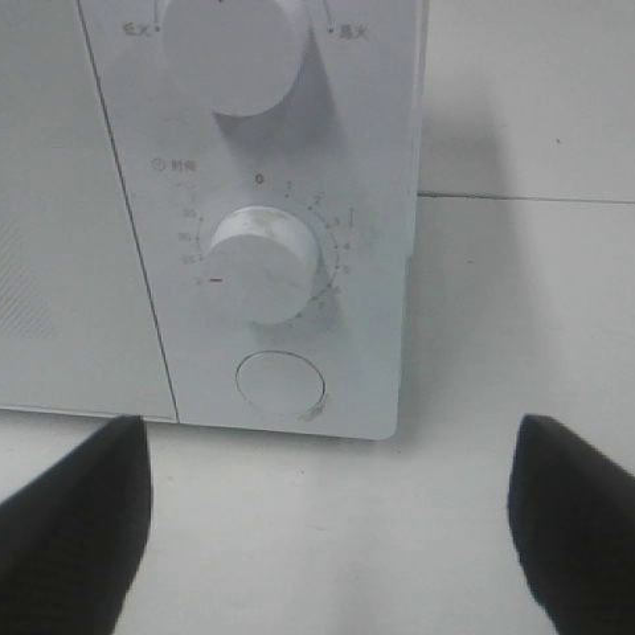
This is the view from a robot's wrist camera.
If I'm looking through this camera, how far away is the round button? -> 0.263 m
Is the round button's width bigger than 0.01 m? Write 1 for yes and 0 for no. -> 1
